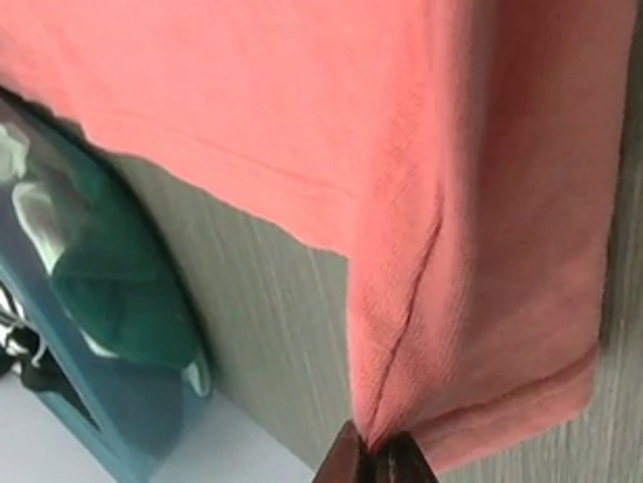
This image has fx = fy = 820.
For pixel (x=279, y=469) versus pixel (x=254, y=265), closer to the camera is pixel (x=254, y=265).
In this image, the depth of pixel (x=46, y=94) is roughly 43 cm.
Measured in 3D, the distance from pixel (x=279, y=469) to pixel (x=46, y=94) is 25 cm.
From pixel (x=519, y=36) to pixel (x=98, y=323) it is 32 cm.
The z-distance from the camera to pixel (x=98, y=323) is 41 cm.
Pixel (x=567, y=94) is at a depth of 14 cm.
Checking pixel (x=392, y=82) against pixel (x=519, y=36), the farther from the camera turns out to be pixel (x=392, y=82).
